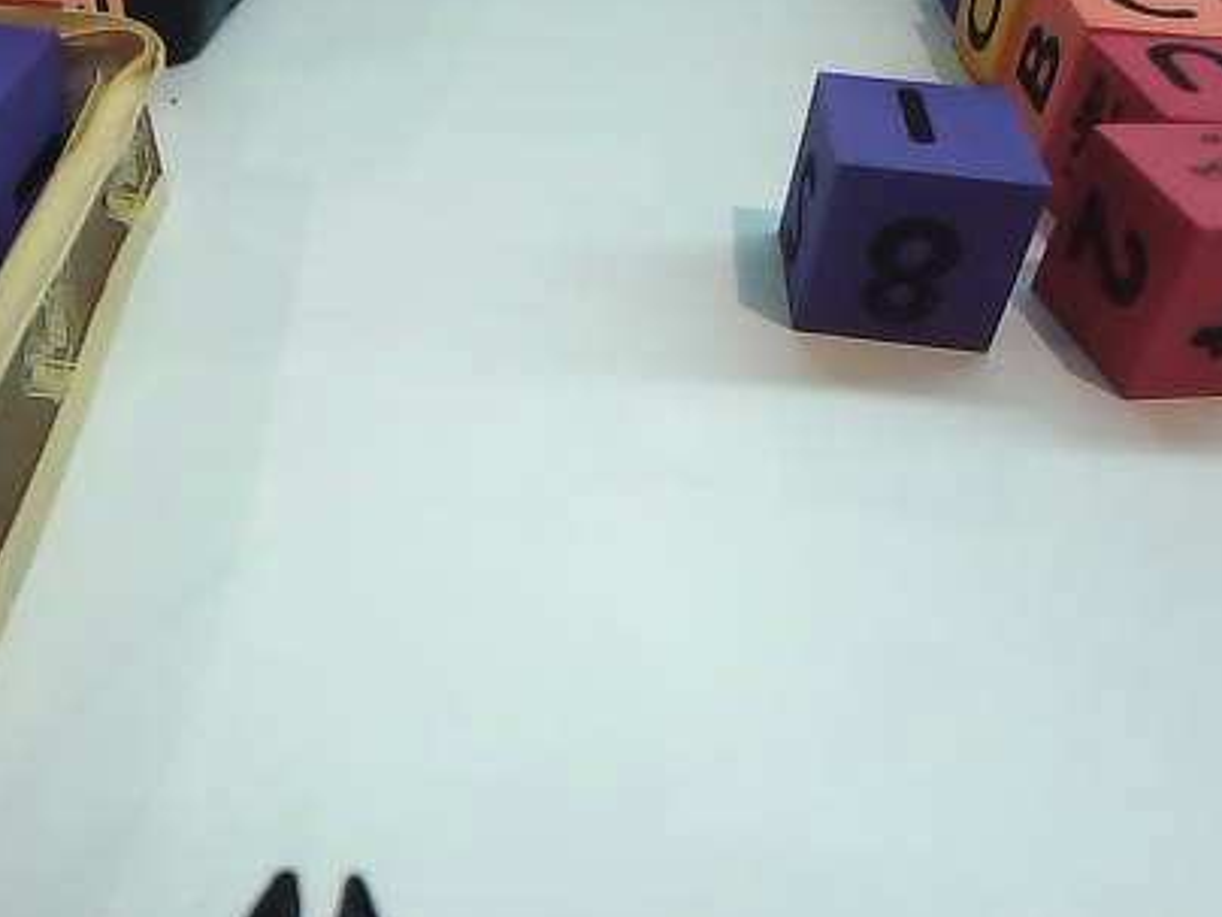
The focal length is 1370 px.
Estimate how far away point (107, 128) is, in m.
0.327
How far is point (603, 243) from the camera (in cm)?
38.5
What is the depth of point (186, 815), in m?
0.234
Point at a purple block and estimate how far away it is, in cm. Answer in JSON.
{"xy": [918, 195], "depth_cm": 33.0}
